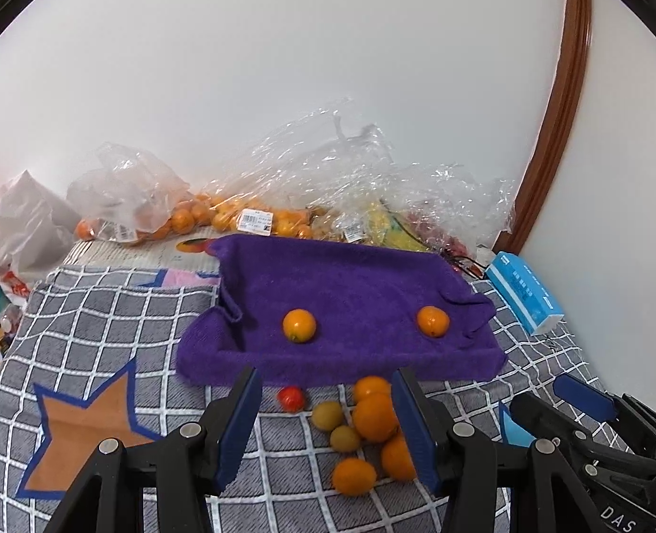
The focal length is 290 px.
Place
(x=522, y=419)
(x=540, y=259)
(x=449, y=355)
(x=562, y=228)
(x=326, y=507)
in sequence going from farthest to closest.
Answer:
(x=540, y=259) → (x=562, y=228) → (x=449, y=355) → (x=326, y=507) → (x=522, y=419)

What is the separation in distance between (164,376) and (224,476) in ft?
0.673

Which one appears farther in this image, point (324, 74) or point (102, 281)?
point (324, 74)

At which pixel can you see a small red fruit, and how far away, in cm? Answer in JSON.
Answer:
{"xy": [290, 398], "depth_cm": 22.7}

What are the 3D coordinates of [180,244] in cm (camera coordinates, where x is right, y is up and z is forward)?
(-22.2, 3.7, 40.1)

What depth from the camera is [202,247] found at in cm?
40.9

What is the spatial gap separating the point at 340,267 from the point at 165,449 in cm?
37.7

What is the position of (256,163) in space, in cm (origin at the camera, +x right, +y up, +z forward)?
(-11.1, 16.5, 43.1)

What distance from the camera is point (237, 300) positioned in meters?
0.320

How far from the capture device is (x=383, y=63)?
42.5cm

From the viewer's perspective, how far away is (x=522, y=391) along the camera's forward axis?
0.288 m

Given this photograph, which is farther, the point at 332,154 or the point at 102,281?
the point at 332,154

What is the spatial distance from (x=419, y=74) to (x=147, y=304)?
0.578 metres

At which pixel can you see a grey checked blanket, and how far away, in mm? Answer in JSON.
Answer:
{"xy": [95, 330], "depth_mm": 239}

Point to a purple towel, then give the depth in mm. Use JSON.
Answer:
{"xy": [346, 302], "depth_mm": 369}

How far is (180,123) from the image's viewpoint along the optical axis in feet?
1.353

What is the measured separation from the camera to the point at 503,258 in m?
0.461

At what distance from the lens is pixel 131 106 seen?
1.197 feet

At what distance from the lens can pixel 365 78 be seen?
43.9 cm

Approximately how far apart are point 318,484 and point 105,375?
221 mm
